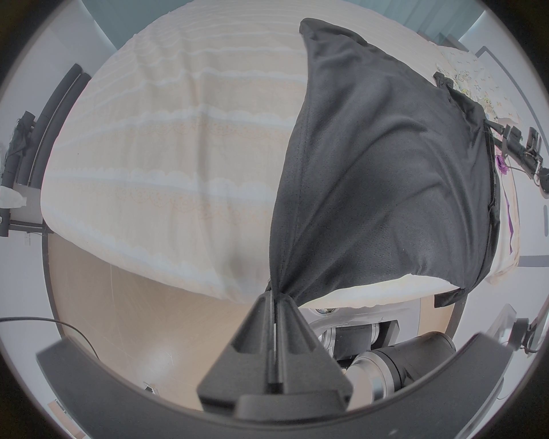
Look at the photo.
How far back from the lens is the spot at pixel x=347, y=108?
Options: 18.1 centimetres | 11.6 centimetres
Answer: 11.6 centimetres
what is distance of the spot at pixel x=302, y=259 to the camera
Options: 10.5 centimetres | 6.3 centimetres
Answer: 10.5 centimetres
Can you tell if the spot at pixel x=197, y=159 is more than 20 centimetres away from the camera?
Options: Yes | No
Answer: No
Camera-to-spot at pixel x=219, y=289 range?
Options: 11.9 centimetres | 8.1 centimetres | 17.5 centimetres
Answer: 11.9 centimetres
Roughly how far is the spot at pixel x=296, y=186 from the spot at pixel x=197, y=159 in the actual scene?
Options: 31.4 centimetres | 17.0 centimetres | 9.1 centimetres
Answer: 9.1 centimetres
Distance from the spot at pixel x=347, y=108 to the spot at pixel x=219, y=289?
Options: 11.8 centimetres | 21.0 centimetres
Answer: 21.0 centimetres
What's the distance to the spot at pixel x=253, y=131 from the camera position?
Options: 3.9 centimetres | 6.9 centimetres | 12.4 centimetres
Answer: 12.4 centimetres
please estimate depth for the spot at pixel x=161, y=217
Options: 21.9 centimetres | 6.1 centimetres | 11.6 centimetres
Answer: 11.6 centimetres
